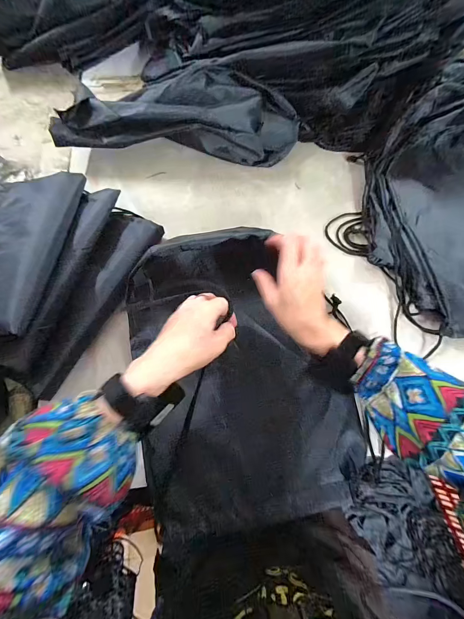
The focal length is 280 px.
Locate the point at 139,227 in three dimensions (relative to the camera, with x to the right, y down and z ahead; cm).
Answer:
(-15.1, -13.4, 45.4)

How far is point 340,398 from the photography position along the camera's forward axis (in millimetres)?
380

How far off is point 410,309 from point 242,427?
314 millimetres

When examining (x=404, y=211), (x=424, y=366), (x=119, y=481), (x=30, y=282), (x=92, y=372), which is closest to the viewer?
(x=119, y=481)

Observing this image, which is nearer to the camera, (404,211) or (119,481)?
(119,481)

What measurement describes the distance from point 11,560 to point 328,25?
0.73 meters

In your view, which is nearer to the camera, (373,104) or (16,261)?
(16,261)

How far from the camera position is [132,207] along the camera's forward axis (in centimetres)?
49.7

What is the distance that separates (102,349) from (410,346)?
45.9 cm

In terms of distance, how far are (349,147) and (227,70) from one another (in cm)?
26.8

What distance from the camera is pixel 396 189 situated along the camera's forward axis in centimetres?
49.4

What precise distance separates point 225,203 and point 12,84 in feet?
1.92

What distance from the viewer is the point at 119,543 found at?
0.65 metres

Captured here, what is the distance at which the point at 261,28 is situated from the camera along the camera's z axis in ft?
1.55

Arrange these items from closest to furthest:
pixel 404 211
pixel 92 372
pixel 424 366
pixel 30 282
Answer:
pixel 424 366
pixel 30 282
pixel 92 372
pixel 404 211

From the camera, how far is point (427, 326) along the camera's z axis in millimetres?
423

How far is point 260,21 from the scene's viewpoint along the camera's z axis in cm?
46.7

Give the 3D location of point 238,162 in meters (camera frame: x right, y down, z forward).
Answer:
(0.012, -0.285, 0.542)

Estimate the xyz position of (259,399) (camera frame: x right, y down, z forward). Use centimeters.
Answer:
(3.9, 12.6, 39.0)

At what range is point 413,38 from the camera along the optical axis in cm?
46.8

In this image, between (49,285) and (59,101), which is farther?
(59,101)

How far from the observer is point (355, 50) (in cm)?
45.8

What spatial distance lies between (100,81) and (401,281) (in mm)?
754
